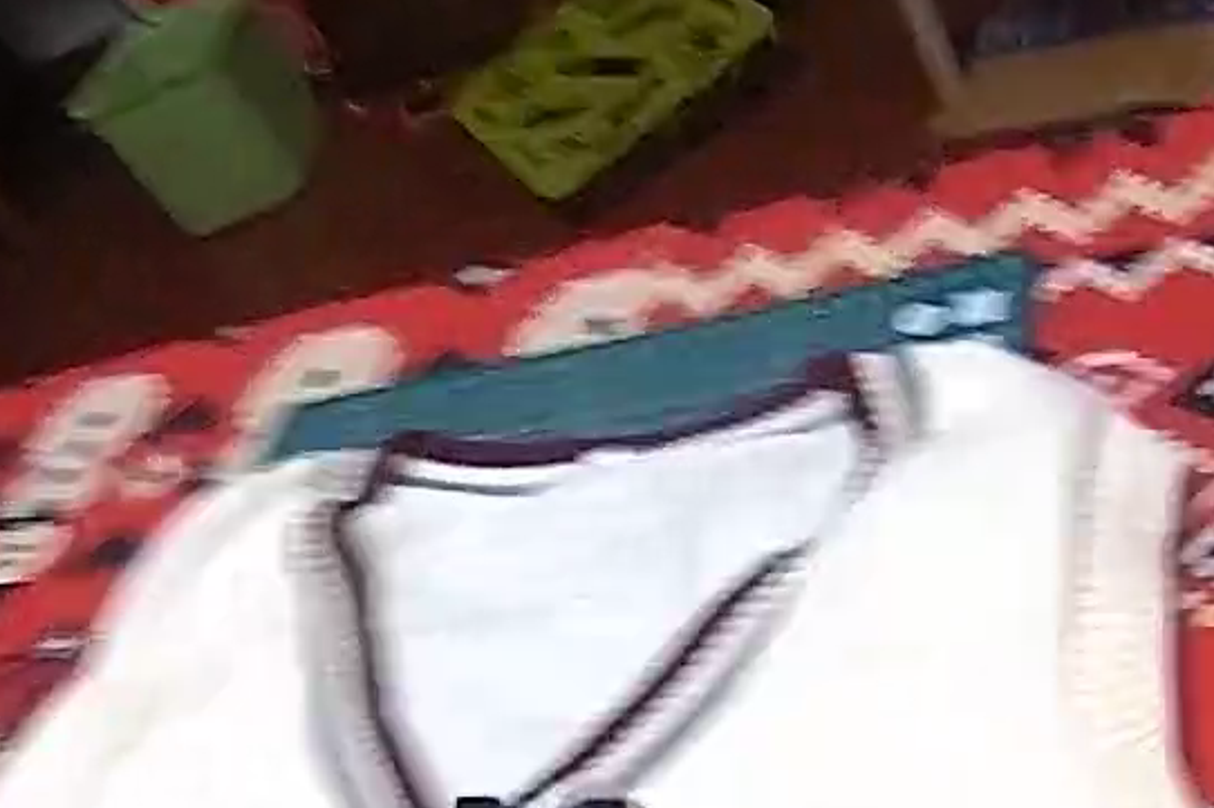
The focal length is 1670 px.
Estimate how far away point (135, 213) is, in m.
2.27
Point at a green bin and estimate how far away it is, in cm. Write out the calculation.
Pixel: (200, 97)
Endpoints: (142, 180), (281, 41)
Apparent size = sqrt((281 - 142)^2 + (180 - 41)^2) = 197 px
Real size: about 24.6 cm
Depth = focal length * real size / apparent size = 1670 * 24.6 / 197 = 208.5 cm
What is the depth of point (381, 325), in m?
0.68
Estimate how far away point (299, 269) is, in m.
1.92
